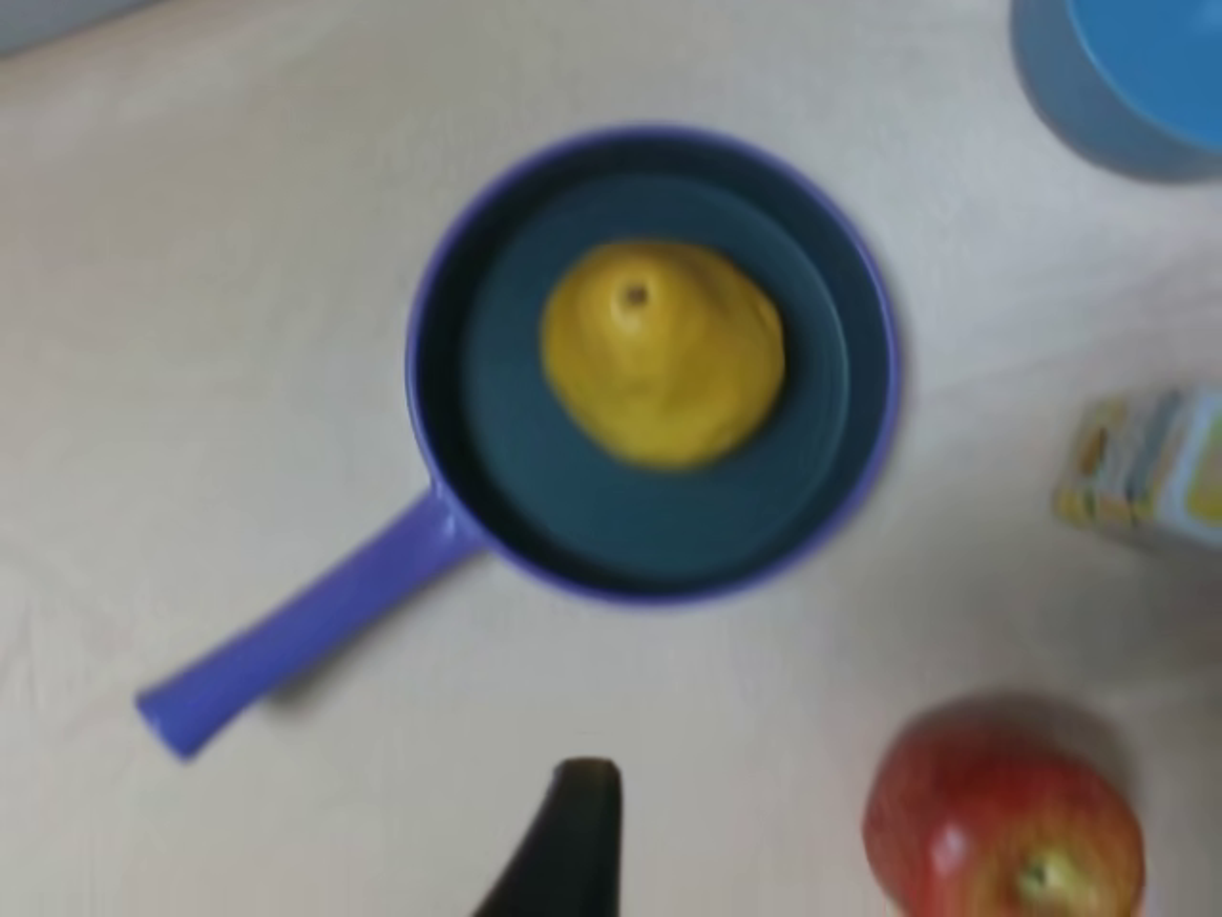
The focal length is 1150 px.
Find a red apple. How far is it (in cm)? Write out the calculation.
Location: (990, 822)
Edge pixels: (865, 816), (1133, 816)
Apparent size = 1133 - 865 = 268 px
True size: about 7.5 cm
Depth = focal length * true size / apparent size = 1150 * 7.5 / 268 = 32.2 cm
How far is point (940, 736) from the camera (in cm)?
36.4
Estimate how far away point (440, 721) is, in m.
0.375
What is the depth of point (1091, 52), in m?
0.330
